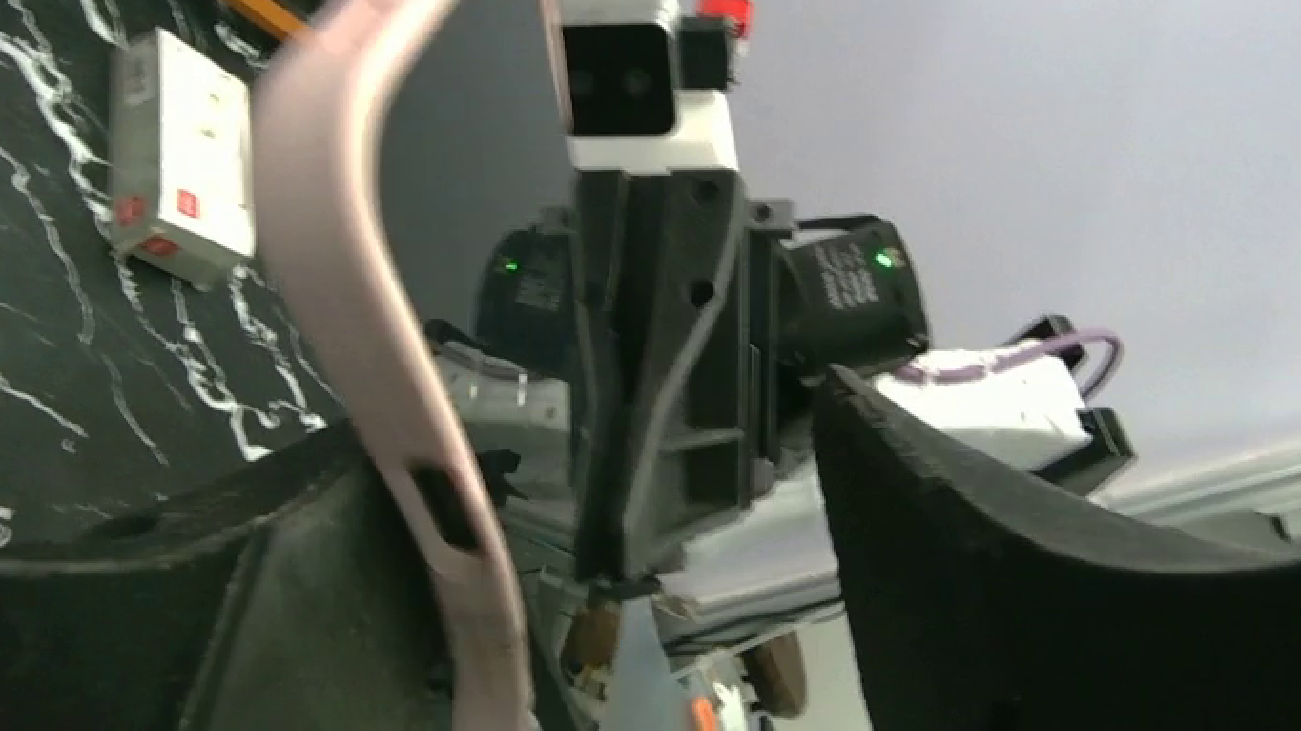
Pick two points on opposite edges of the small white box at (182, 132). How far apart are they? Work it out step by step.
True size ≈ 12.0 cm
Edges: (182, 42), (182, 277)
Apparent size = 277 − 42 = 235 px
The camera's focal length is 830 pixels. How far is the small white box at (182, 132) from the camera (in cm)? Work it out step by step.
Depth = focal length × true size / apparent size = 830 × 12.0 / 235 = 42.4 cm
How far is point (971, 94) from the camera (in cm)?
70.9
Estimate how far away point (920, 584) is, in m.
0.091
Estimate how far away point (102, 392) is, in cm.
34.1
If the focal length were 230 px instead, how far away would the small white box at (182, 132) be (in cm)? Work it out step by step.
Depth = focal length × true size / apparent size = 230 × 12.0 / 235 = 11.7 cm
